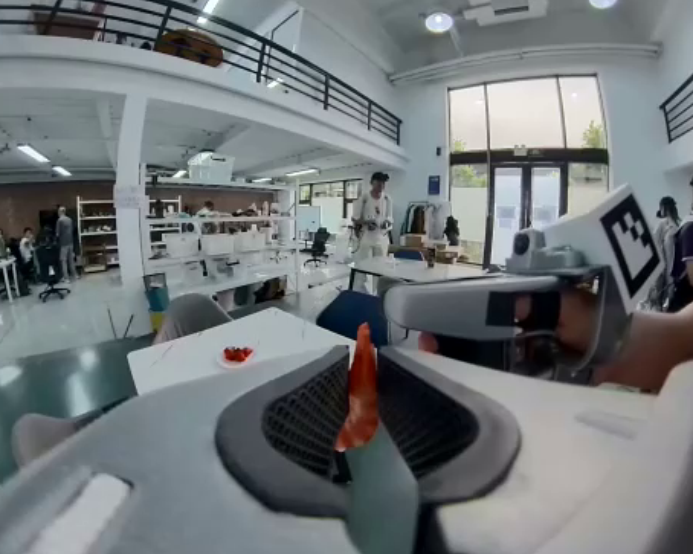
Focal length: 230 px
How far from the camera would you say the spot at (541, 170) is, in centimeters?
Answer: 355.1
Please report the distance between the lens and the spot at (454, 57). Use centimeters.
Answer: 349.7
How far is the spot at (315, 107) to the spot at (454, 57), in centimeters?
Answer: 398.4
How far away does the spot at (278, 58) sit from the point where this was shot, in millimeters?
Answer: 2392
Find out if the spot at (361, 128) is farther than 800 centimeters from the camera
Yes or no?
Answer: No.
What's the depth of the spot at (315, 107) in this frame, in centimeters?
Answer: 277.4
